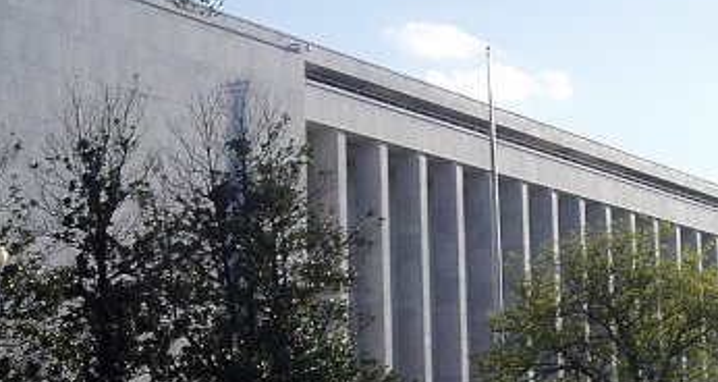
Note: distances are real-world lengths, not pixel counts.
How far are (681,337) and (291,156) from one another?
46.1ft

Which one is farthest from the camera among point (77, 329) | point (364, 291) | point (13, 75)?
point (364, 291)

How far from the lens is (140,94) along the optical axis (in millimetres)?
50312

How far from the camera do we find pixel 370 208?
62.4 meters

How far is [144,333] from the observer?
42.2 metres

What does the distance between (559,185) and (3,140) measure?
36044 mm

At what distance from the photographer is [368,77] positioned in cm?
6553

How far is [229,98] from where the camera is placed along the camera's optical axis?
53353 mm

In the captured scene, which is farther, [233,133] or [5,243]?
[233,133]

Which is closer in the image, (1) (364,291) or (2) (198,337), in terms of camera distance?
(2) (198,337)

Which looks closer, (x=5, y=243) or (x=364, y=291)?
(x=5, y=243)

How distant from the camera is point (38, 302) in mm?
37809

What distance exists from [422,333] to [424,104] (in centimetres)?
1137

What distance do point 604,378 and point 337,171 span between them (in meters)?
17.7

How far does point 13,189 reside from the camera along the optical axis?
130 ft

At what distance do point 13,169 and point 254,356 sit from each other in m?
10.6

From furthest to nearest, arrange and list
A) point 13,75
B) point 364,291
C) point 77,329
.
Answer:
point 364,291
point 13,75
point 77,329

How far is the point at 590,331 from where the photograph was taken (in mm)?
49273

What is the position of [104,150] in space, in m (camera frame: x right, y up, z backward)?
(-7.44, 1.18, -43.78)

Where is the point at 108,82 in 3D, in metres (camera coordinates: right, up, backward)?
(-8.37, 3.64, -50.08)

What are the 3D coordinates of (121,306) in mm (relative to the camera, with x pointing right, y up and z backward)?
(-6545, -3175, -41102)

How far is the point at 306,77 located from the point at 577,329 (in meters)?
19.5

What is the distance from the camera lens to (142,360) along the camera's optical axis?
4095 centimetres
